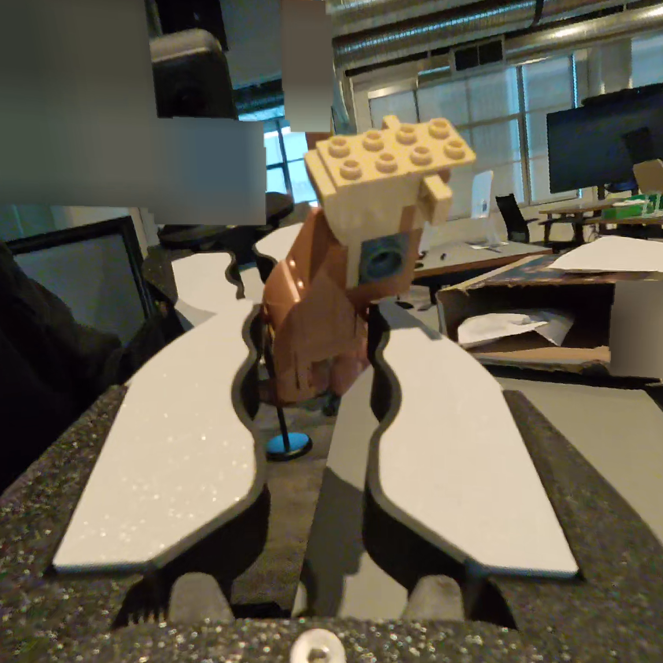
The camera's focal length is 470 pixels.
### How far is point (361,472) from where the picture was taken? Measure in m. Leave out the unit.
0.348

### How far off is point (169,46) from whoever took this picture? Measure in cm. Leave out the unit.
20.4

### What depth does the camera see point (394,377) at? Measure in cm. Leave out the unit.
9.7

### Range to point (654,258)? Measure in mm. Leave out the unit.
520

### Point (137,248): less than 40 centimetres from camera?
No.

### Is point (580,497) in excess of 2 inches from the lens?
Yes.

